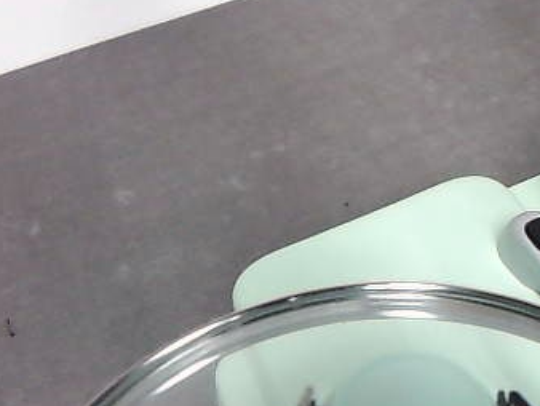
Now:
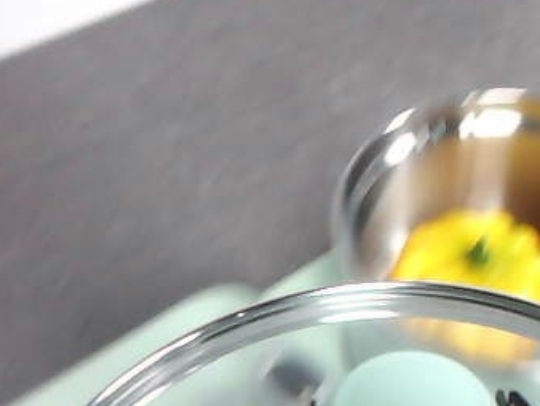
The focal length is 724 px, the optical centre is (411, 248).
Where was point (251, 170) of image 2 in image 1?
[490, 95]
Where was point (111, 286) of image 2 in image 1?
[369, 175]
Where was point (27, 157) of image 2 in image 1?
[307, 67]
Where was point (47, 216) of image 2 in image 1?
[321, 115]
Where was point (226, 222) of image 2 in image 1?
[465, 136]
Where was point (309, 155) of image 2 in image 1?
out of view
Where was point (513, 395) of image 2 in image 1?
on the gripper
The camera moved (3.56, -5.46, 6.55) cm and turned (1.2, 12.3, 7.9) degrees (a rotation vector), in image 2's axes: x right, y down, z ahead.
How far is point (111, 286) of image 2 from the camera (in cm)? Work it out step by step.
Same point in image 1: (369, 175)
Lens distortion: small
With the camera's turn undone = (369, 175) rotated by (-1.2, -12.3, -7.9) degrees = (200, 206)
Shift in x = 200 - 111 = 89 px
Pixels from centre = 200 - 411 = -211 px
Depth = (focal length * move right - pixels from centre * move ahead) / shift = (724 * 3.56 - (-211) * 6.55) / 89 = (2577.44 - (-1382.05)) / 89 = 3959.49 / 89 = 44.5 cm
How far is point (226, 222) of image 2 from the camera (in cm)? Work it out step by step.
Same point in image 1: (465, 136)
Lens distortion: small
With the camera's turn undone = (465, 136) rotated by (-1.2, -12.3, -7.9) degrees = (294, 155)
Shift in x = 294 - 226 = 68 px
Pixels from centre = 294 - 411 = -117 px
Depth = (focal length * move right - pixels from centre * move ahead) / shift = (724 * 3.56 - (-117) * 6.55) / 68 = (2577.44 - (-766.35)) / 68 = 3343.79 / 68 = 49.2 cm
